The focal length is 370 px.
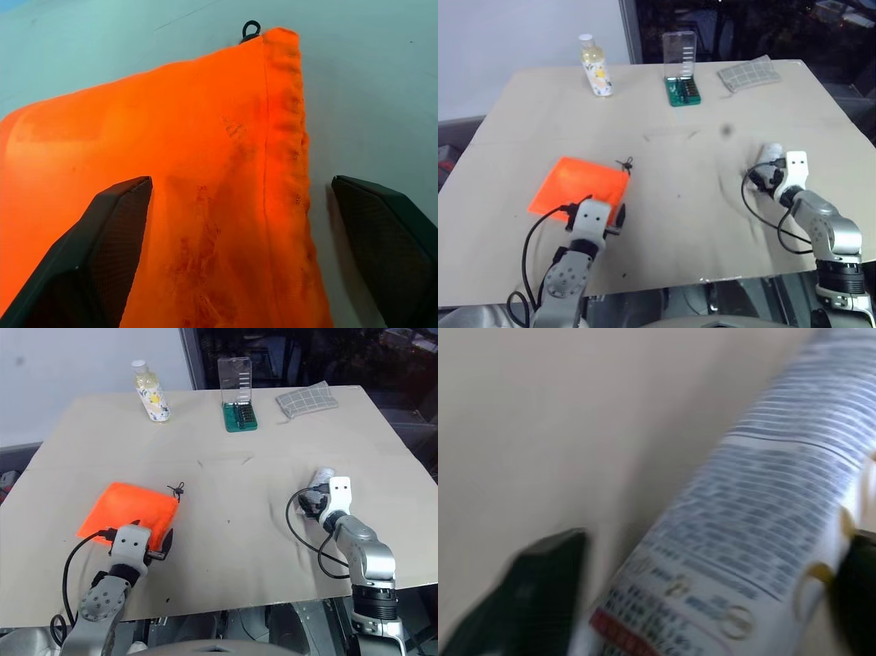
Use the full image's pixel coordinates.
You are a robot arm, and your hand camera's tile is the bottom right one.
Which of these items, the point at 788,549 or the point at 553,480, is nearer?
the point at 788,549

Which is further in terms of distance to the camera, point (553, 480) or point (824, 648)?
point (553, 480)

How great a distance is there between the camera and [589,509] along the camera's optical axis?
4.79 inches

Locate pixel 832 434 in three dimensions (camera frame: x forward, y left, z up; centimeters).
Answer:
(8.8, -4.3, 1.4)

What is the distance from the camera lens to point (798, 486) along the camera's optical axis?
0.081 m

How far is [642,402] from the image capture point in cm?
14.8

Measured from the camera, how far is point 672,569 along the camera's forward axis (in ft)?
0.255

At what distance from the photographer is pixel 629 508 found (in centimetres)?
12.0

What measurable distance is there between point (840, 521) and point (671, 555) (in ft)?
0.123

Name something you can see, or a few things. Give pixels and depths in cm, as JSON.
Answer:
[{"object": "white tube", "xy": [779, 508], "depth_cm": 7.9}]

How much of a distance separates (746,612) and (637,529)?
0.177ft

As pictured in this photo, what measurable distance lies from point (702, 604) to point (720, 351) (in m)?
0.120

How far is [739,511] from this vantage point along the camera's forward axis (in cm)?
8.1

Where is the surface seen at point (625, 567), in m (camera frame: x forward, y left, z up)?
(0.081, 0.007, -0.017)

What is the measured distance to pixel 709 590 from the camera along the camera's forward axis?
72mm

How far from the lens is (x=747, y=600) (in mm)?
68

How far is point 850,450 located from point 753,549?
36mm
